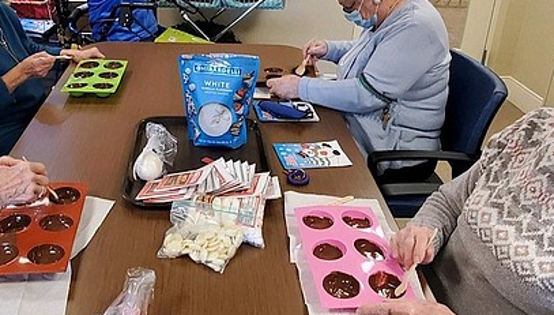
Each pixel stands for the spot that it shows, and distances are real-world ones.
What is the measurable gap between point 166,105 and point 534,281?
112cm

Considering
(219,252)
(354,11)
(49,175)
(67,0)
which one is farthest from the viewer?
(67,0)

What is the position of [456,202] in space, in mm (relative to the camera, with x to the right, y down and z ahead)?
(408, 102, 1414)

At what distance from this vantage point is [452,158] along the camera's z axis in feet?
6.04

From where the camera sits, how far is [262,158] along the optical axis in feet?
4.94

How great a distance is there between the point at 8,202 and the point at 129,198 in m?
0.26

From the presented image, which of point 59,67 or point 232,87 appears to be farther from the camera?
point 59,67

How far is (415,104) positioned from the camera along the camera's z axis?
6.52ft

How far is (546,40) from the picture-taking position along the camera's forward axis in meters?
3.91

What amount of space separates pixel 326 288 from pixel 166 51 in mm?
1571

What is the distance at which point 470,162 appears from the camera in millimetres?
1870

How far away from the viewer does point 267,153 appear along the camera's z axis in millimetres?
1550

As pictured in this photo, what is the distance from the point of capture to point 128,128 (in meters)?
1.63

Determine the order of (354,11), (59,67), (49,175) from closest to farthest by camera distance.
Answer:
(49,175) < (354,11) < (59,67)

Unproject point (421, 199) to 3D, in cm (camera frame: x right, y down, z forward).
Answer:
(44, 13, 188)

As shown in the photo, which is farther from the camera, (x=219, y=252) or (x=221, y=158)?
(x=221, y=158)

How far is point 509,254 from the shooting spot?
3.87 ft

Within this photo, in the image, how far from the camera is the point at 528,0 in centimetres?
411

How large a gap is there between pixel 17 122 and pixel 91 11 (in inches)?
46.7

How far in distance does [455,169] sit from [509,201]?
742 millimetres

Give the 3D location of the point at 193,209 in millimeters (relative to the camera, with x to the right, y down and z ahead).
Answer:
(-177, 109, 1236)

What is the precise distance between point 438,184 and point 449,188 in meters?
0.44
